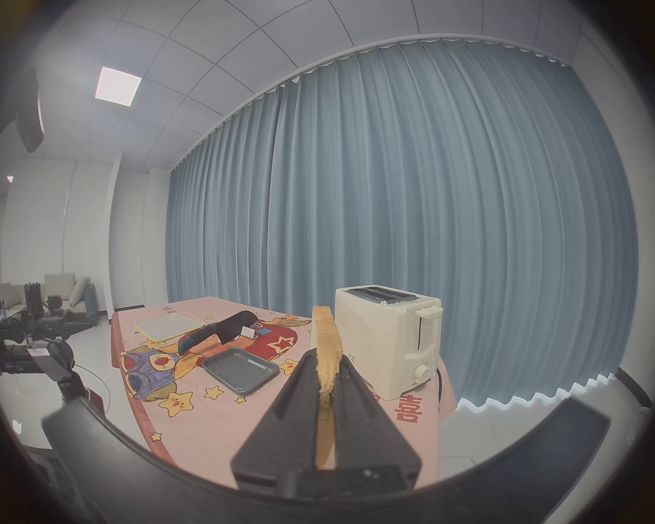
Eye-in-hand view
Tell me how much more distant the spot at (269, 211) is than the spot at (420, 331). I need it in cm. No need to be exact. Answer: Approximately 110 centimetres.
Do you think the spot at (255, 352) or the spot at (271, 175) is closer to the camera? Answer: The spot at (255, 352).
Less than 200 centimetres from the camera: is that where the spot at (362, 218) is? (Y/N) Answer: Y.
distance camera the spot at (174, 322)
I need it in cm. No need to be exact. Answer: Approximately 51 centimetres.
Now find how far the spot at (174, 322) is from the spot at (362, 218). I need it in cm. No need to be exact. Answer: Approximately 109 centimetres.
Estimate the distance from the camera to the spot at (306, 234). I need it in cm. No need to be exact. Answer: Approximately 131 centimetres.
